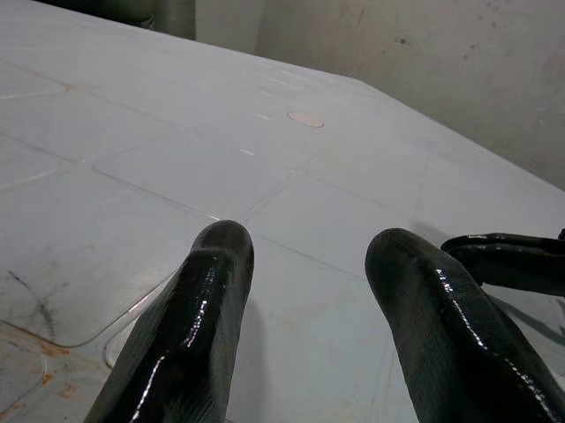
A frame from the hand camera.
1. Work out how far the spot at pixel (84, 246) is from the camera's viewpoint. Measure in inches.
Roughly 6.7 in from the viewpoint.
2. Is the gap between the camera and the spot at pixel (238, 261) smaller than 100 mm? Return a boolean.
True
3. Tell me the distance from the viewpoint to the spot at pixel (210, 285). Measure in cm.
Around 6.7 cm.
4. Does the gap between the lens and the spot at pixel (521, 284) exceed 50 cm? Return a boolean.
False
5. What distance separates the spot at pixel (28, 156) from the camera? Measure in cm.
It's 21.9 cm away.
